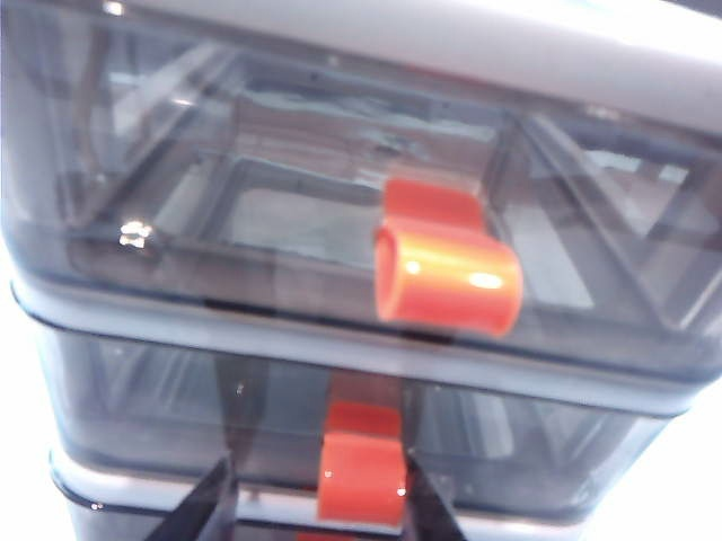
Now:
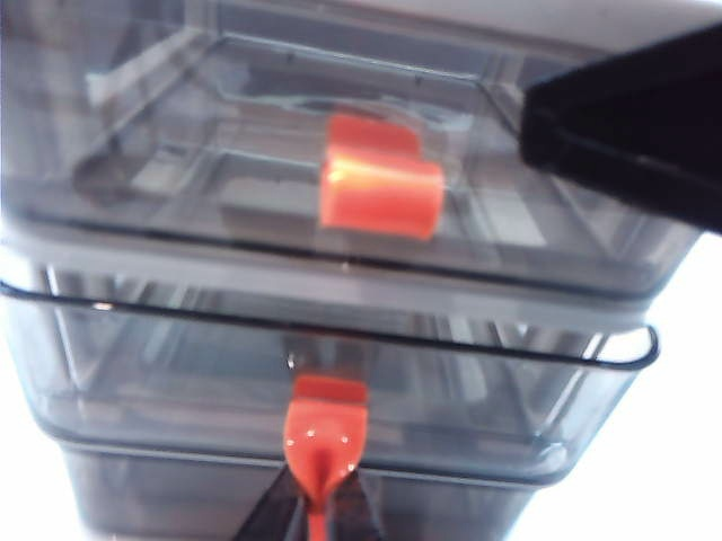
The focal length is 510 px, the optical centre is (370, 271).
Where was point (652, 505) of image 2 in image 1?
out of view
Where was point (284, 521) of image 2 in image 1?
on the gripper
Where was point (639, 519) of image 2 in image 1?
out of view
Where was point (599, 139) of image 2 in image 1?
moved
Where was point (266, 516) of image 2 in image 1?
on the gripper
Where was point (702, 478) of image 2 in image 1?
out of view
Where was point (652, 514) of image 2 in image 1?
out of view
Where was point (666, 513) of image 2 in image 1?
out of view
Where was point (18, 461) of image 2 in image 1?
out of view
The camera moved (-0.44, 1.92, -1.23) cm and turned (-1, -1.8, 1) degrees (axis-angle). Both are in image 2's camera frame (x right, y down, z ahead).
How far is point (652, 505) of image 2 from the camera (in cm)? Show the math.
Match in image 1: out of view, so can't triangulate
Estimated depth ≈ 18.7 cm
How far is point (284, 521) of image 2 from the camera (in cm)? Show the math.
Match in image 1: it moves with the camera, so can't triangulate
Estimated depth ≈ 8.0 cm
